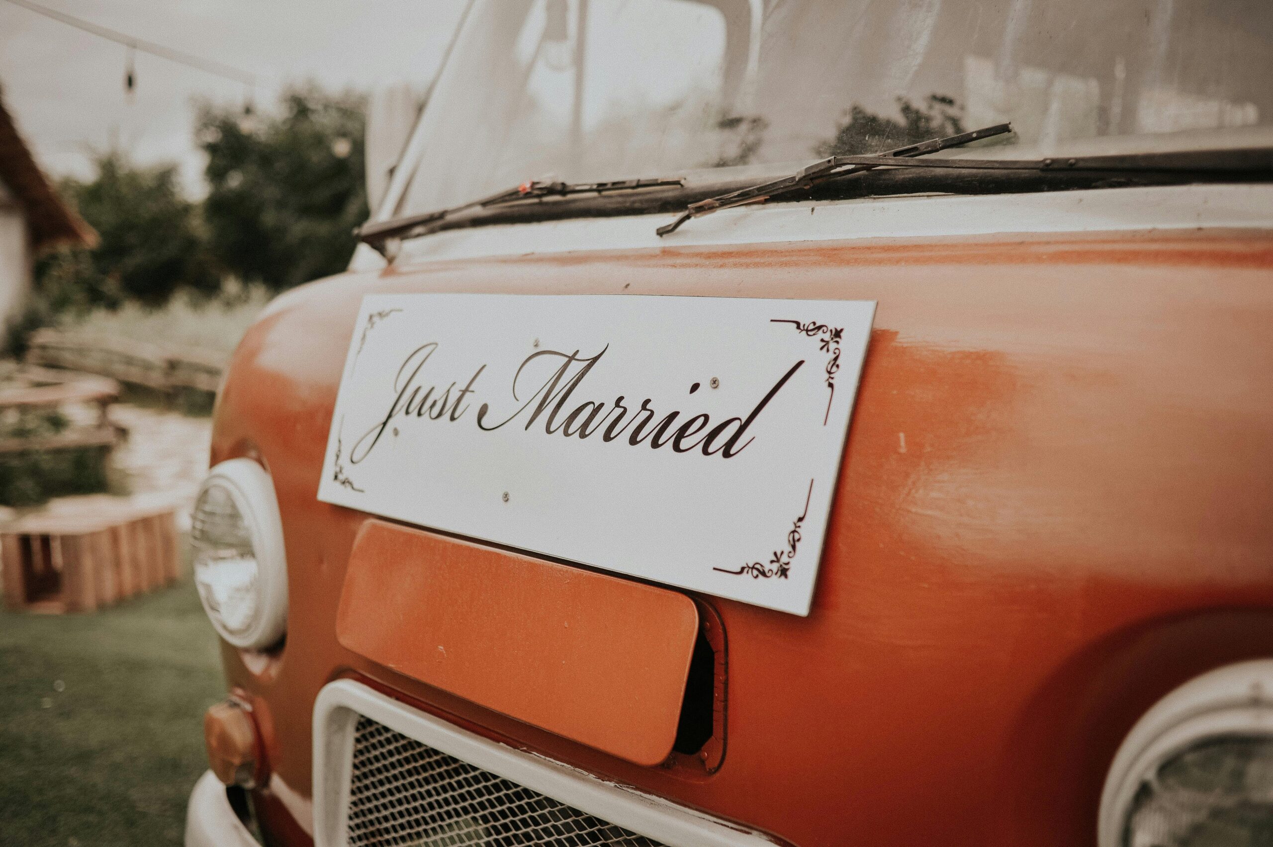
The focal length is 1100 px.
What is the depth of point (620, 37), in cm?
146.6
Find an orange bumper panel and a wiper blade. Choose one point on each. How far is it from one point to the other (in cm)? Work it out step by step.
Orange bumper panel: pixel (522, 637), depth ≈ 103.8 cm
Wiper blade: pixel (829, 172), depth ≈ 107.1 cm
Gap across the image ≈ 53.3 cm
Depth gap = 107.1 - 103.8 = 3.3 cm
Total distance = sqrt(gap across the image^2 + depth gap^2) = sqrt(53.3^2 + 3.3^2) = 53.4 cm
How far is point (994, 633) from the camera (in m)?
0.84
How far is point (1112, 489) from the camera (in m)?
0.82
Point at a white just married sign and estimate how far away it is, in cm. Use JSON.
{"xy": [608, 427], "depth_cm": 103.6}
